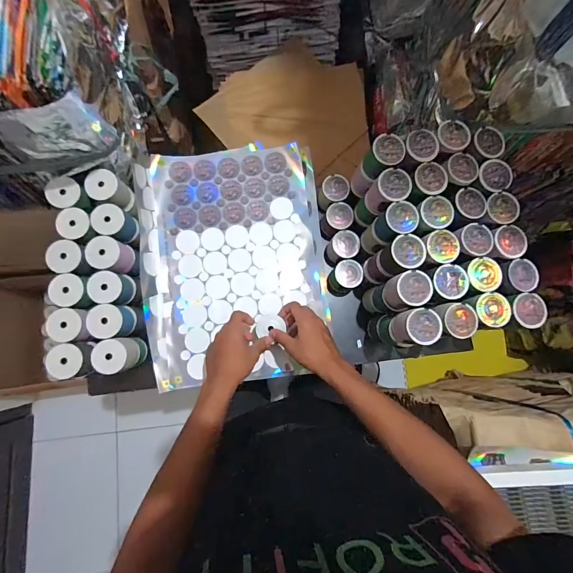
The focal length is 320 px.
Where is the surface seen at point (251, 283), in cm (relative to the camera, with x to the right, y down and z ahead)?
(-7.4, -0.7, 68.2)

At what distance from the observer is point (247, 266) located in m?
0.686

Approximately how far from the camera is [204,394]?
0.476 metres

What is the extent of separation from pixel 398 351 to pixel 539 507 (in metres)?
0.382

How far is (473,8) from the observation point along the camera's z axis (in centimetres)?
52.5

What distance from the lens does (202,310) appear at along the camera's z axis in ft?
2.185

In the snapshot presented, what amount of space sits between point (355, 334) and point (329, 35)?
777mm

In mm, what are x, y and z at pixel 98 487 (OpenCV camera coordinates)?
(-748, 800, 1284)

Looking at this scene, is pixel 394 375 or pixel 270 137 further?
pixel 394 375

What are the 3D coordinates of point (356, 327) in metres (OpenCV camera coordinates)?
(0.148, 0.086, 0.682)

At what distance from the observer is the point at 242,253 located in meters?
0.689

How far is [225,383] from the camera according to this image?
48.7 centimetres

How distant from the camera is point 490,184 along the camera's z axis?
0.547 metres

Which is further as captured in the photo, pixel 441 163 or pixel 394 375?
pixel 394 375

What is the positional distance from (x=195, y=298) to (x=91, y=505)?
119.4cm

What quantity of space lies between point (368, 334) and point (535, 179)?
1.901ft

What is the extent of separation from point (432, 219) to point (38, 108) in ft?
1.908

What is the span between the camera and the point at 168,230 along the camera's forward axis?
2.228 ft

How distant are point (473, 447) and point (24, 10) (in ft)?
3.292

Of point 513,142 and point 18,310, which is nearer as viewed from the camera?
point 513,142

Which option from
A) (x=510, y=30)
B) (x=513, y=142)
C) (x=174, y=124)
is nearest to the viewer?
(x=510, y=30)

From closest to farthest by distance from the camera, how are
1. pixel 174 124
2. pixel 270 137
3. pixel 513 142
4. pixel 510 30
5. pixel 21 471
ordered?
1. pixel 510 30
2. pixel 513 142
3. pixel 270 137
4. pixel 174 124
5. pixel 21 471

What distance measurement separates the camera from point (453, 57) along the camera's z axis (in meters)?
0.578
